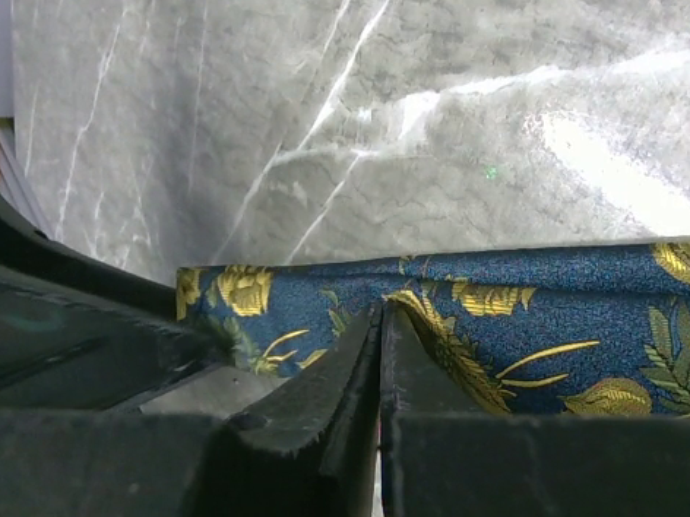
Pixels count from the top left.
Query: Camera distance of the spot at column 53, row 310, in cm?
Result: 17.7 centimeters
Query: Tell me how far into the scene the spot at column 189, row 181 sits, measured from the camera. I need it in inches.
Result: 9.8 inches
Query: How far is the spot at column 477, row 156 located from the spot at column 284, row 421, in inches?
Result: 3.0 inches
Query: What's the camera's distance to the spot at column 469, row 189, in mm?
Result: 130 millimeters
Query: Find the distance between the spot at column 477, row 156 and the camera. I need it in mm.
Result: 127 millimeters
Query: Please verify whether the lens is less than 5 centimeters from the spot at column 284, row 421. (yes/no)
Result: no
